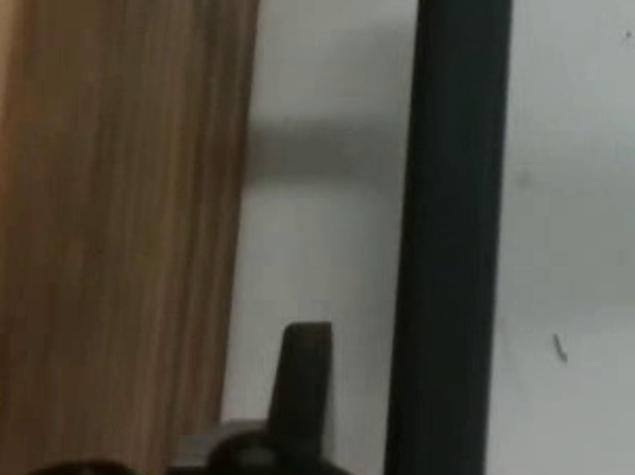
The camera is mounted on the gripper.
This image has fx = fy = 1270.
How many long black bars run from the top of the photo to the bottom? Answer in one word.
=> One
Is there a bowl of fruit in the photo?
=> No, there is no bowl of fruit in view.
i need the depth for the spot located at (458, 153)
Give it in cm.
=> 19.1 cm
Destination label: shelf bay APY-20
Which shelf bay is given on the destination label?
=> Shelf bay APY-20
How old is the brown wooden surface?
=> I can't tell its age from the photo.
